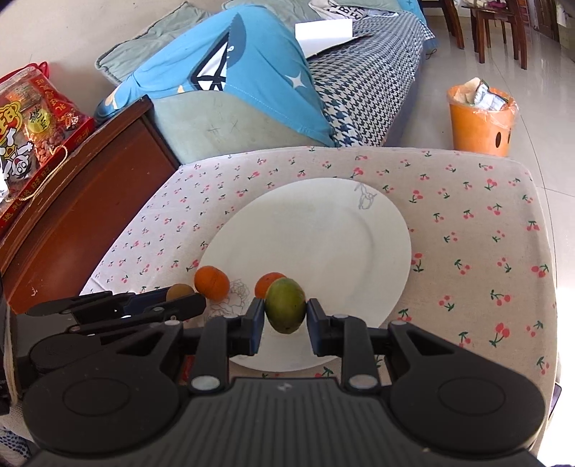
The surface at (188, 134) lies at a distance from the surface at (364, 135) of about 32.2 cm.
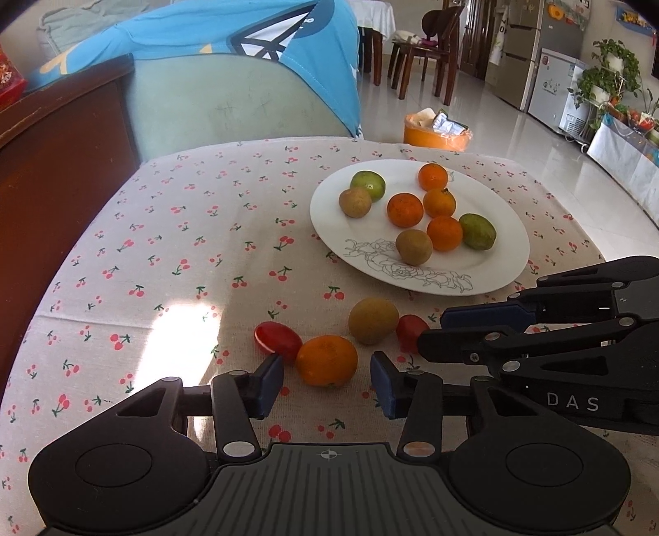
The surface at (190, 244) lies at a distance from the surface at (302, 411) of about 17.3 cm.
